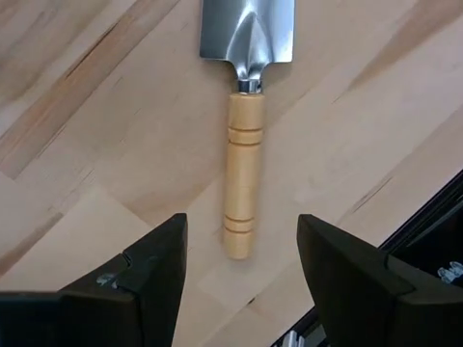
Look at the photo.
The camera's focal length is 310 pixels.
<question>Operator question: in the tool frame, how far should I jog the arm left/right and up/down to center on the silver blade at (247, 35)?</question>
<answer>It's 5 millimeters to the right and 67 millimeters up.</answer>
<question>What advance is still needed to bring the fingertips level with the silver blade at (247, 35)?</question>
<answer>Close to 59 millimeters.</answer>
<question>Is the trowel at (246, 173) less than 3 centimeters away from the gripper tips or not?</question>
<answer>No.</answer>
